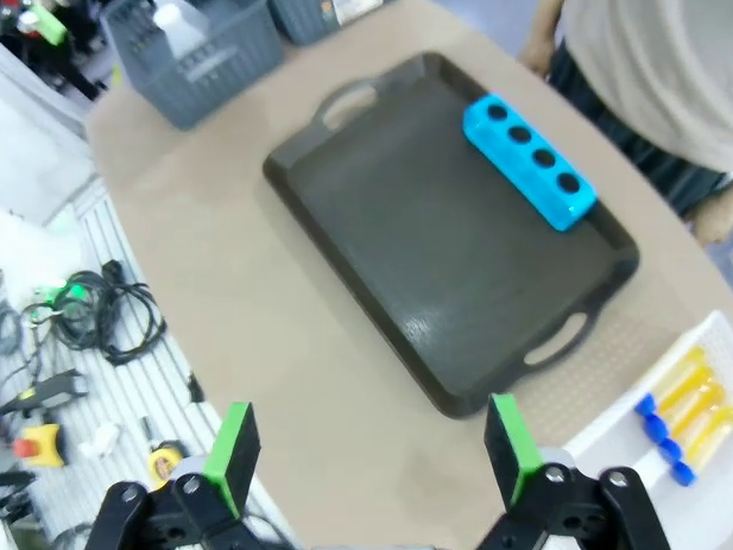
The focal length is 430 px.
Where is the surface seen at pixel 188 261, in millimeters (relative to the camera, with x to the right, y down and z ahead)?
(-235, -18, 537)

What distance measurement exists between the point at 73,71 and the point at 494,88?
6.488 ft

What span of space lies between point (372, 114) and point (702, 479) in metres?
0.620

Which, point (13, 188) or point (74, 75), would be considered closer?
point (13, 188)

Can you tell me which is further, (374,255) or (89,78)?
(89,78)

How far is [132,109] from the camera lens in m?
0.642

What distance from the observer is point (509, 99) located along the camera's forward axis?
521 mm

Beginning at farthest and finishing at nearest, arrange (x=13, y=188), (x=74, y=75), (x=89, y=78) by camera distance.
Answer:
(x=89, y=78), (x=74, y=75), (x=13, y=188)

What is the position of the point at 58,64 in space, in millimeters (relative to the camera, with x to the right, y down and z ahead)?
(-1406, -977, 1447)

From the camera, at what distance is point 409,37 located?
57.7cm

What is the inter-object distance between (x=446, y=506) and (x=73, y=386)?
0.649 meters

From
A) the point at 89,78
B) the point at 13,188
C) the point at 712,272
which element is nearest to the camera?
the point at 712,272

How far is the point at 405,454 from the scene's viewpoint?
42.8 cm

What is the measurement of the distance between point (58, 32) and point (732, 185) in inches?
32.63

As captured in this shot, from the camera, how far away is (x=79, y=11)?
182.0 cm

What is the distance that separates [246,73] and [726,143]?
0.671 metres

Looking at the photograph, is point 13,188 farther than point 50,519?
Yes

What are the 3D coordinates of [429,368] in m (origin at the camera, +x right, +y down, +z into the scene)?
(0.066, 0.099, 0.445)

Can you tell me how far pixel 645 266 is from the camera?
434 mm

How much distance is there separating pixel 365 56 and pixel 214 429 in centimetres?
60.3

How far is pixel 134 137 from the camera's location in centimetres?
62.1

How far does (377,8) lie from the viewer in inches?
23.84

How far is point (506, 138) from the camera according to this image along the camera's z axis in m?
0.438
